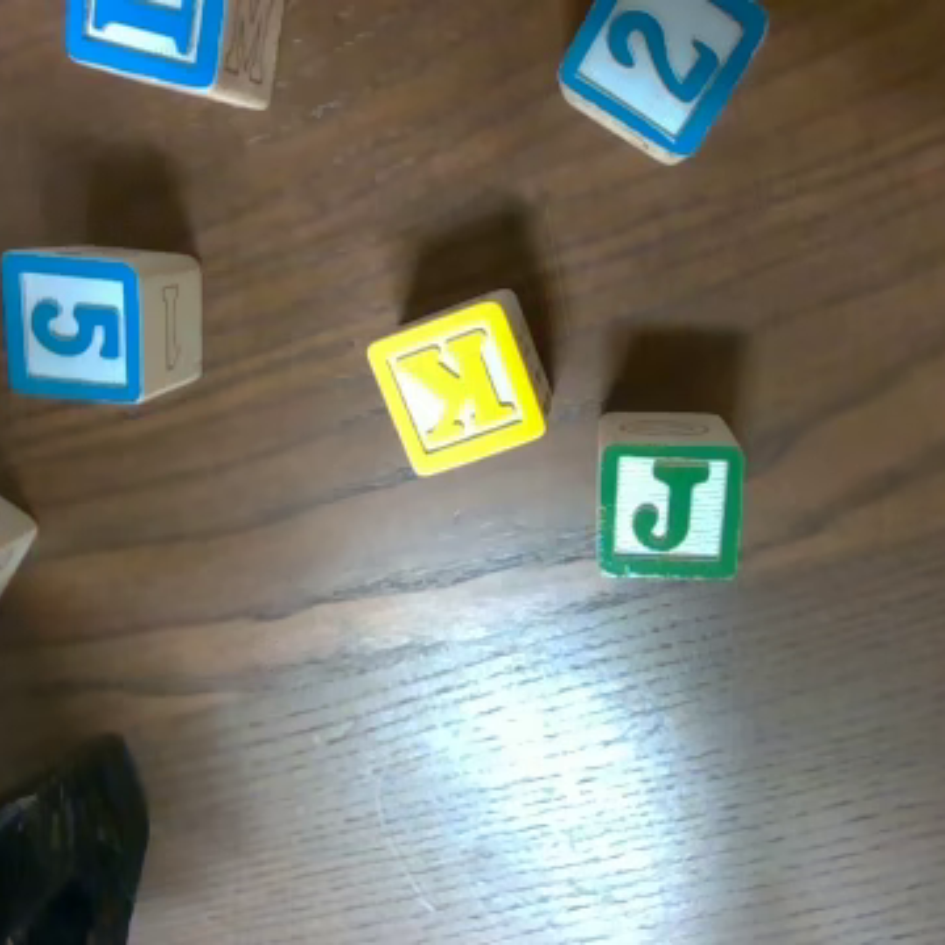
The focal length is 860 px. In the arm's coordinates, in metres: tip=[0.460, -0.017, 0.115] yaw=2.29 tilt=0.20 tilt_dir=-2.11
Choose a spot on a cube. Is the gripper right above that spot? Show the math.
Cube: at (458, 368)
Going straight down, the gripper lands at: (568, 495)
Error right in the picture ≈ -0.022 m
Error up in the picture ≈ 0.035 m
Picture right, in the arm's axes = (cos(yaw), sin(yaw)) = (cos(2.29), sin(2.29)) = (-0.659, 0.752)
Picture up, in the arm's axes = (-sin(yaw), cos(yaw)) = (-0.752, -0.659)
Move = error right × picture right + error up × picture up = -0.022 × (-0.659, 0.752) + 0.035 × (-0.752, -0.659) = (-0.012, -0.040) m
New position = tip + move = (0.460, -0.017) + (-0.012, -0.040) = (0.448, -0.057) m
Distance to move = √((-0.012)² + (-0.040)²) = 0.042 m
Lined up (within 0.02 m)? 0.042 ≥ 0.02, so no
